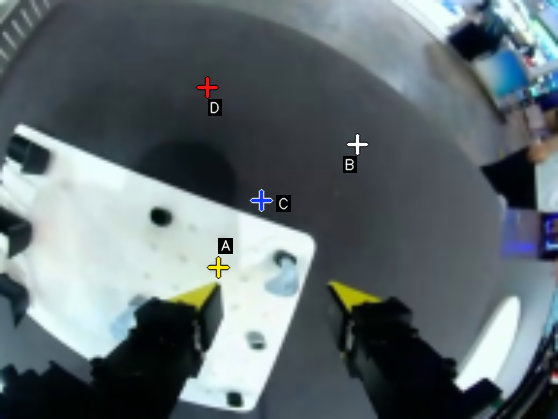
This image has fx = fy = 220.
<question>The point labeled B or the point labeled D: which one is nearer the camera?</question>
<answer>The point labeled D</answer>
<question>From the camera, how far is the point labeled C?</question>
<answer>~14.3 centimetres</answer>
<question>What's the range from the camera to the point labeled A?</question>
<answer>~12.9 centimetres</answer>
